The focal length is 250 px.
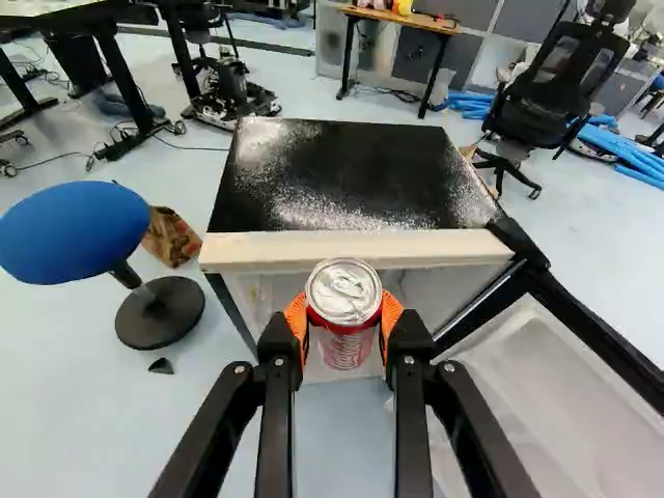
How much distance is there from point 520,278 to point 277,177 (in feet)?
1.34

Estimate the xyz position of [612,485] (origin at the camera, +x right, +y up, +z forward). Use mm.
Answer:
(381, -320, 324)

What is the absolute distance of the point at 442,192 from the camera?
17.22 inches

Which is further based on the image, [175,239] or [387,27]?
[387,27]

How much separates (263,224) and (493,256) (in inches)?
13.17

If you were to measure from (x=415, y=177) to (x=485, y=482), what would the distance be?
1.459 feet

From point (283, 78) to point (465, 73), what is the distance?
198.6 cm

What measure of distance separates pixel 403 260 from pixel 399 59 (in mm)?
3164

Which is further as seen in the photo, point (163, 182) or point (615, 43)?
point (163, 182)

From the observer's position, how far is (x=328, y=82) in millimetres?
2855

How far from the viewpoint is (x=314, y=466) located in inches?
31.11

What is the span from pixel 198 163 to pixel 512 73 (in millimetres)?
2309

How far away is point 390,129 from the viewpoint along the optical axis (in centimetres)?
56.2

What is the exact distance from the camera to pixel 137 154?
1.69 metres

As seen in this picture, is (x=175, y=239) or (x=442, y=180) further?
(x=175, y=239)

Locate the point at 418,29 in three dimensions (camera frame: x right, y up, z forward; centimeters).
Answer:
(74.6, 225.0, 239.6)

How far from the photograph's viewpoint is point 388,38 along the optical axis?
2529mm

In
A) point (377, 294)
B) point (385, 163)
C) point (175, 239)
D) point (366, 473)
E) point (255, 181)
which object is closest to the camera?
point (377, 294)

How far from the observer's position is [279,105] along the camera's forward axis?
2.24 m

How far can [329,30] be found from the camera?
2.66m

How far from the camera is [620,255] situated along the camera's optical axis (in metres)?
1.62

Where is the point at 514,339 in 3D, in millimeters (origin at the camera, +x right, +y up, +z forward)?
(253, -119, 364)

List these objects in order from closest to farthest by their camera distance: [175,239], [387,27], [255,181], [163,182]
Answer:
[255,181] → [175,239] → [163,182] → [387,27]
